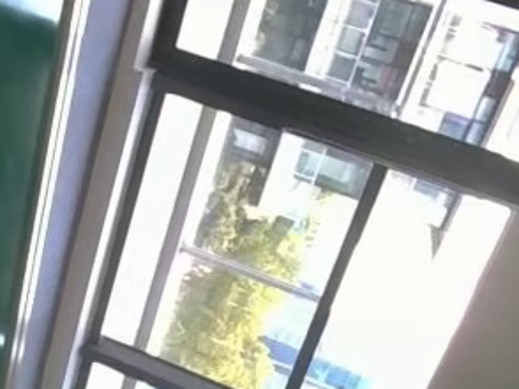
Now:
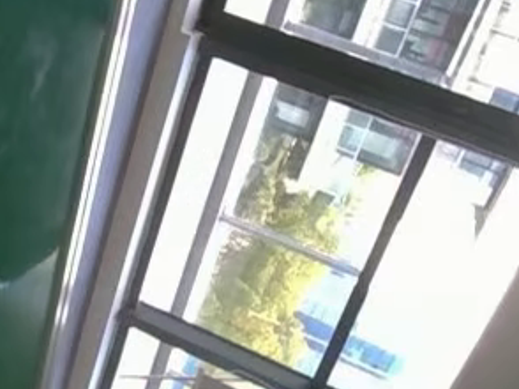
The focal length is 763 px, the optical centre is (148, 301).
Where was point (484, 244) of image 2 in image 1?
[441, 264]
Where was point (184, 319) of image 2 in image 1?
[148, 351]
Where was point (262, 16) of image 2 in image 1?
[214, 51]
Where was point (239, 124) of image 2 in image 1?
[196, 154]
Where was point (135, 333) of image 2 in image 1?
[98, 368]
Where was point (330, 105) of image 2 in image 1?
[285, 134]
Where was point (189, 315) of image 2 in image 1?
[154, 345]
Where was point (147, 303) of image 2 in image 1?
[109, 336]
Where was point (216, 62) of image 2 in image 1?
[169, 97]
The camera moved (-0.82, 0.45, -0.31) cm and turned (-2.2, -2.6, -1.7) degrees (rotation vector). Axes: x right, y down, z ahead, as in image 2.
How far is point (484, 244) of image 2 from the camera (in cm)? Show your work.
In image 1: (441, 264)
Lens distortion: small
Without the rotation = (441, 264) rotated by (2.2, 2.6, 1.7) degrees = (484, 243)
Disparity in y = 243 - 244 = -1 px, too small to triangulate
Depth by eye ≈ 223.2 cm
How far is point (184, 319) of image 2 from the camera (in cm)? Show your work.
In image 1: (148, 351)
Lens distortion: small
Without the rotation = (148, 351) rotated by (2.2, 2.6, 1.7) degrees = (182, 322)
Disparity in y = 322 - 319 = 3 px, too small to triangulate
Depth by eye ≈ 275.4 cm
